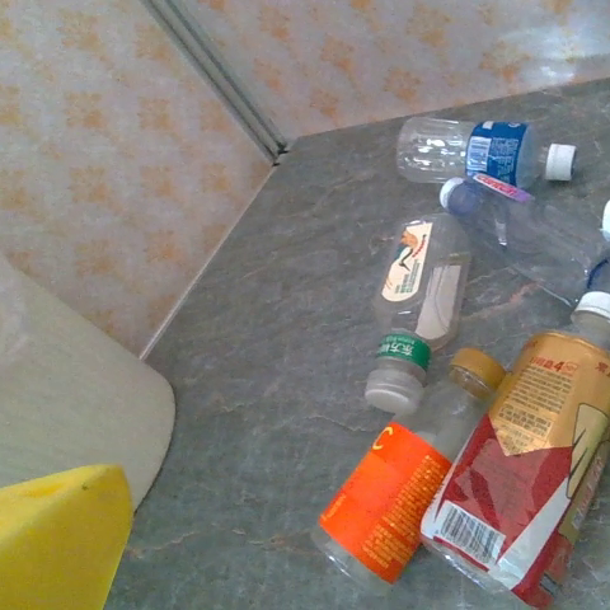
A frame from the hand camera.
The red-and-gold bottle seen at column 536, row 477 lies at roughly 9.8 inches from the camera.
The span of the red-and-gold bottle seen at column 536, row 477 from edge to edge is 2.6 inches.
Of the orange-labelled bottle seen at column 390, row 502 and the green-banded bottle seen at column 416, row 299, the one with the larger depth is the green-banded bottle.
